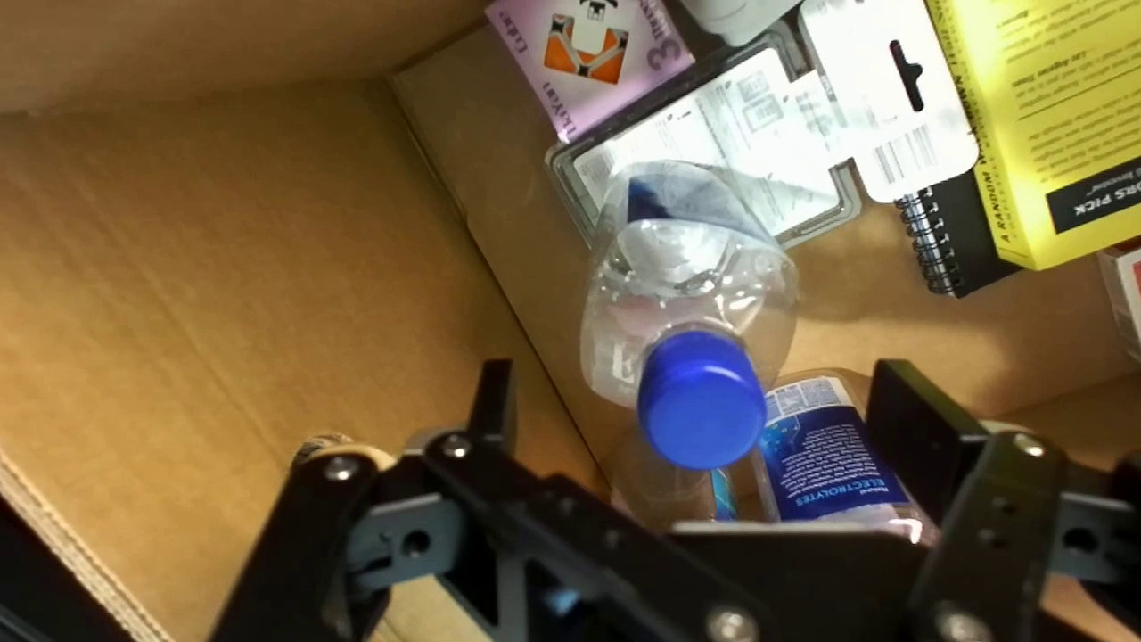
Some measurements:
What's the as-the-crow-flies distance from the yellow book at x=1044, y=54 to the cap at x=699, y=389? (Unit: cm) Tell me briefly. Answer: The straight-line distance between the yellow book at x=1044, y=54 and the cap at x=699, y=389 is 22.9 cm.
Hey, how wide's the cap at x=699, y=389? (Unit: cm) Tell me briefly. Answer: The cap at x=699, y=389 is roughly 2.9 cm across.
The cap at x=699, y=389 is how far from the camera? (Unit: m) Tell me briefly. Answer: The camera is separated from the cap at x=699, y=389 by 0.151 m.
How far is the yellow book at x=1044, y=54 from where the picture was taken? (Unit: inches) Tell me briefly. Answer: From where the picture was taken, the yellow book at x=1044, y=54 is about 10.3 in away.
